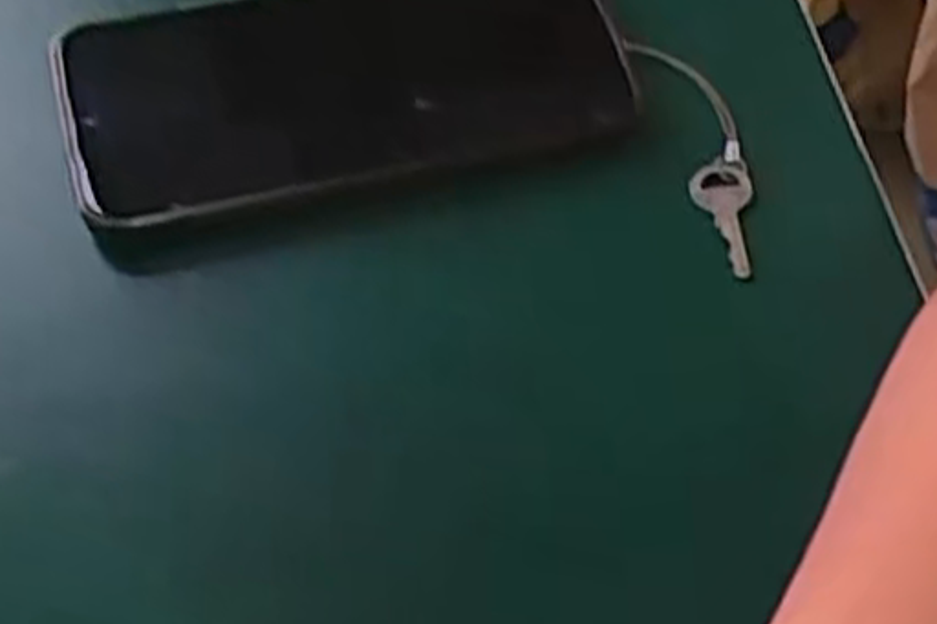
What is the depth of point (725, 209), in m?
0.39
